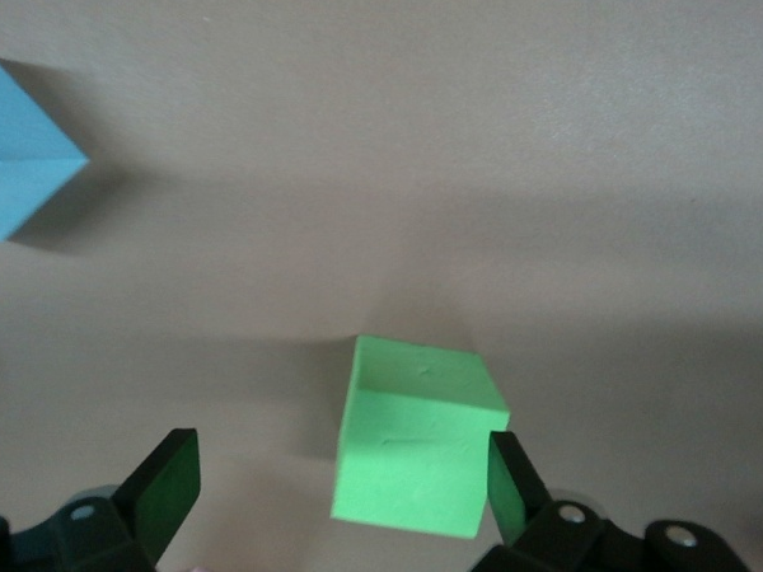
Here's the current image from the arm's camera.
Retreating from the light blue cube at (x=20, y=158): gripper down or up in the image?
down

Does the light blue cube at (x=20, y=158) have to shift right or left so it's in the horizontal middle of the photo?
right

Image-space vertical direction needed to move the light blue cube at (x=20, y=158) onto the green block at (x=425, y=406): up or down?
down

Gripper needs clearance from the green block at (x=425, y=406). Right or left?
left

